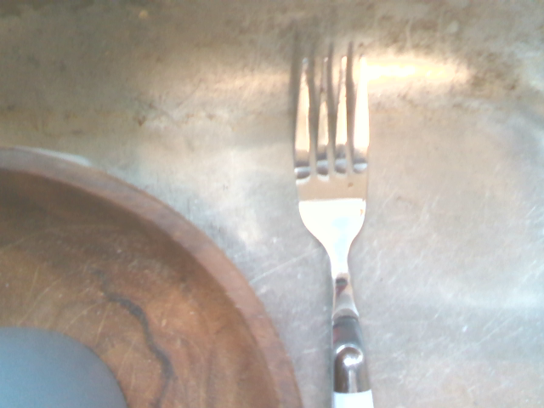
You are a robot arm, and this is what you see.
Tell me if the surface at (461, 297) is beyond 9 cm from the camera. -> yes
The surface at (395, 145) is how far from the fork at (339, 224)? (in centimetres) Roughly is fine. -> around 4 cm
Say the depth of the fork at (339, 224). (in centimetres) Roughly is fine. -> around 19 cm
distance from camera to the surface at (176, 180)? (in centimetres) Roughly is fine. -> around 18 cm
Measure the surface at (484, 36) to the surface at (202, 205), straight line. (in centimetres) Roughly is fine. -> around 12 cm
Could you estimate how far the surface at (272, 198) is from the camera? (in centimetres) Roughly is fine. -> around 19 cm
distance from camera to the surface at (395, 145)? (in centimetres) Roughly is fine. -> around 19 cm
